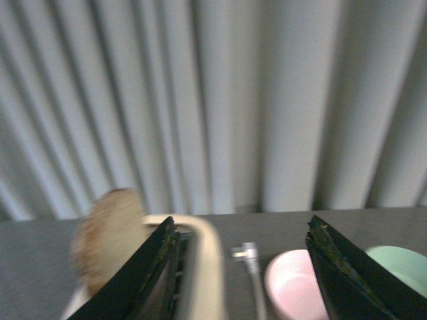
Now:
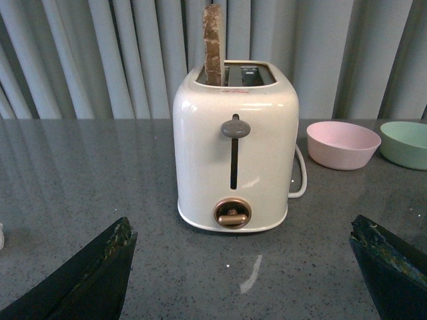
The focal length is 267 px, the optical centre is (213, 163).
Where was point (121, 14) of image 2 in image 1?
[48, 125]
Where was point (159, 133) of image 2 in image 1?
hidden
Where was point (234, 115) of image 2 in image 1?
out of view
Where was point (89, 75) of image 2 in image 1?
[25, 178]
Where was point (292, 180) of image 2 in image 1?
out of view
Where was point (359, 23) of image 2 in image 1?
[334, 118]
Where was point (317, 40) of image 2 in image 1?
[284, 142]
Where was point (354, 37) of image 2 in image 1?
[330, 132]
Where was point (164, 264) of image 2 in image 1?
out of view
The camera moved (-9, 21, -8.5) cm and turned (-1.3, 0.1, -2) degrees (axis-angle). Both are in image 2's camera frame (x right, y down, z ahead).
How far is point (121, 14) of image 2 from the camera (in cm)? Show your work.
Match in image 1: (48, 125)
Lens distortion: small
Without the rotation = (48, 125) rotated by (1.3, -0.1, 2) degrees = (48, 113)
Disparity in y = 113 - 14 = 99 px
Pixels from centre = 113 - 163 = -50 px
Depth = (focal length * move down - pixels from centre * move ahead) / disparity = (267 * 21 - (-50) * (-8.5)) / 99 = (5607 - 425) / 99 = 5182 / 99 = 52.3 cm
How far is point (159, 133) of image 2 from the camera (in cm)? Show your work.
Match in image 1: hidden, so can't triangulate
Depth by eye: about 56.5 cm
